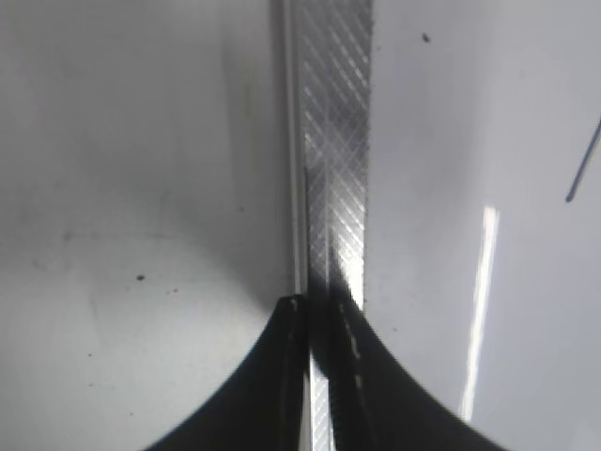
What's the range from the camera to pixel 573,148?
120 mm
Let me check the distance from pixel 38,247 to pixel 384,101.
82 mm
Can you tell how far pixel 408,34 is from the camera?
98 mm
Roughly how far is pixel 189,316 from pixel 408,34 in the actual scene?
83 mm
